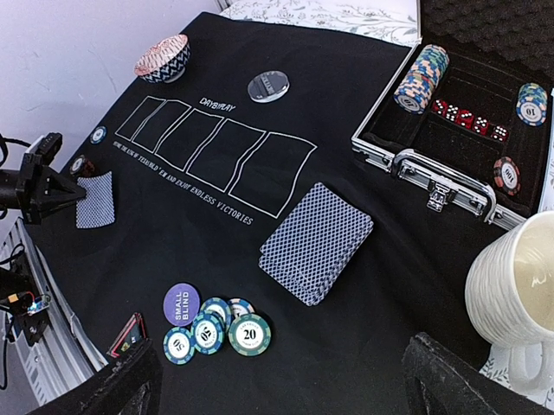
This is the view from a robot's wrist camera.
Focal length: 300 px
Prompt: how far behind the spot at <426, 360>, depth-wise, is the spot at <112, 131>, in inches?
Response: 15.7 in.

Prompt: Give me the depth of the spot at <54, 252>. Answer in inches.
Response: 15.1 in.

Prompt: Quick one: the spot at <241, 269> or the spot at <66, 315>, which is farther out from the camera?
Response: The spot at <66, 315>.

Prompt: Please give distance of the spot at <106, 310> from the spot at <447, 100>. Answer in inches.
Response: 19.4 in.

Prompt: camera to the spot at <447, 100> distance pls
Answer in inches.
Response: 11.9 in.

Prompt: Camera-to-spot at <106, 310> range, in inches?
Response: 12.1 in.

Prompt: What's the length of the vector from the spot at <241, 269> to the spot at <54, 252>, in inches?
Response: 13.6 in.

